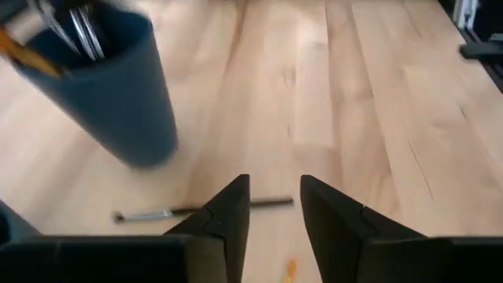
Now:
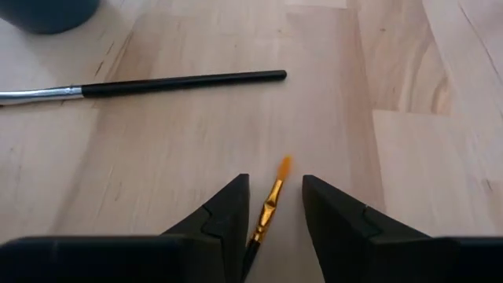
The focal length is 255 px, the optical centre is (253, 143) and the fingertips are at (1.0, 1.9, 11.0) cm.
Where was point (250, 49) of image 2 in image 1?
[269, 179]
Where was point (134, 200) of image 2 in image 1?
out of view
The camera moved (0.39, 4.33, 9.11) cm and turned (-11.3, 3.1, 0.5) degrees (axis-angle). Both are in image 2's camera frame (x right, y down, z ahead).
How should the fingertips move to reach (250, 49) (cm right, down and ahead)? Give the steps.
Same point in image 1: (269, 179)
Lens distortion: small
Corrected for the turn = (269, 179) rotated by (11.3, -3.1, -0.5) degrees = (255, 128)
Parallax in y = 128 - 49 = 79 px
Pixels from centre = 128 - 143 = -15 px
Depth = (focal length * move down - pixels from centre * move ahead) / parallax = (255 * 4.33 - (-15) * 9.11) / 79 = (1104.15 - (-136.65)) / 79 = 1240.8 / 79 = 15.7 cm
Right of the camera = (x - centre x) * depth / focal length = (250 - 253) * 15.7 / 255 = -0.2 cm
Down from the camera = (y - centre y) * depth / focal length = (49 - 143) * 15.7 / 255 = -5.8 cm
From the fingertips = (right, down, depth) - fingertips = (-0.2, -5.8, 15.7) - (1.0, 1.9, 11.0) = (-1.2, -7.7, 4.7) cm
Between the fingers? no
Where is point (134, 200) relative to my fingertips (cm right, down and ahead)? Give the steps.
Same point in image 1: out of view, so can't triangulate
Depth by eye ~ 11.0 cm
Right of the camera = (x - centre x) * depth / focal length = (134 - 253) * 11.0 / 255 = -5.1 cm
Down from the camera = (y - centre y) * depth / focal length = (200 - 143) * 11.0 / 255 = 2.5 cm
From the fingertips = (right, down, depth) - fingertips = (-5.1, 2.5, 11.0) - (1.0, 1.9, 11.0) = (-6.1, 0.6, 0.0) cm
Between the fingers? no
